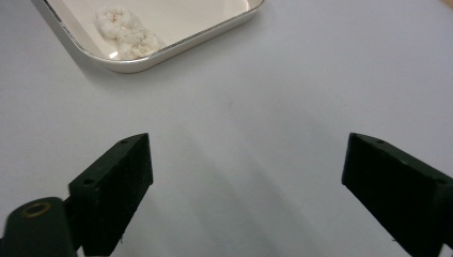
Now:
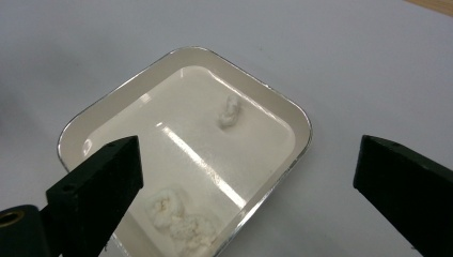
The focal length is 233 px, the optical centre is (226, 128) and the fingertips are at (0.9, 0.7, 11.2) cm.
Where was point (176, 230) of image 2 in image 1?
[124, 34]
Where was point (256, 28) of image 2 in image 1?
out of view
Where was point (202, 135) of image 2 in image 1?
out of view
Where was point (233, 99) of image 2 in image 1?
out of view
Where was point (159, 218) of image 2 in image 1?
[108, 25]
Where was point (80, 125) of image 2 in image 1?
out of view
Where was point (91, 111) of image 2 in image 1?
out of view
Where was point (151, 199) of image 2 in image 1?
[103, 8]
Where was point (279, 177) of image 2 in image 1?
[230, 18]
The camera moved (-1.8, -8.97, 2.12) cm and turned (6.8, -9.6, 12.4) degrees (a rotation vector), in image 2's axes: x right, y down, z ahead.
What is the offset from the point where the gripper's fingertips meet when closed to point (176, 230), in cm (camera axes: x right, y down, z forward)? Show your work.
In image 1: (124, 34)
Lens distortion: small
Without the rotation = (124, 34) rotated by (-6.8, 9.6, -12.4) degrees = (157, 87)
Parallax in y = 87 - 230 = -143 px
Pixels from centre = 87 - 128 = -41 px
Depth = (focal length * move down - pixels from centre * move ahead) / parallax = (233 * (-8.97) - (-41) * 2.12) / (-143) = (-2090.01 - (-86.92)) / (-143) = -2003.09 / (-143) = 14.0 cm
Right of the camera = (x - centre x) * depth / focal length = (176 - 226) * 14.0 / 233 = -3.0 cm
Down from the camera = (y - centre y) * depth / focal length = (230 - 128) * 14.0 / 233 = 6.1 cm
Offset = (right, down, depth) - fingertips = (-3.0, 6.1, 14.0) - (0.9, 0.7, 11.2) = (-3.9, 5.4, 2.8) cm
Is that point where the fingertips would close? no
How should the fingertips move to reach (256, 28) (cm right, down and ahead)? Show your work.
In image 1: out of view, so can't triangulate
Depth ~ 26.1 cm
Right of the camera = (x - centre x) * depth / focal length = (256 - 226) * 26.1 / 233 = 3.4 cm
Down from the camera = (y - centre y) * depth / focal length = (28 - 128) * 26.1 / 233 = -11.2 cm
Offset = (right, down, depth) - fingertips = (3.4, -11.2, 26.1) - (0.9, 0.7, 11.2) = (2.5, -11.9, 14.9) cm
Is that point where the fingertips would close? no
